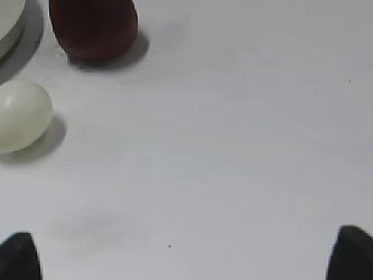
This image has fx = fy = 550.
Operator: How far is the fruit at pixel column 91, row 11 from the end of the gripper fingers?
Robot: 12.3 in, roughly.
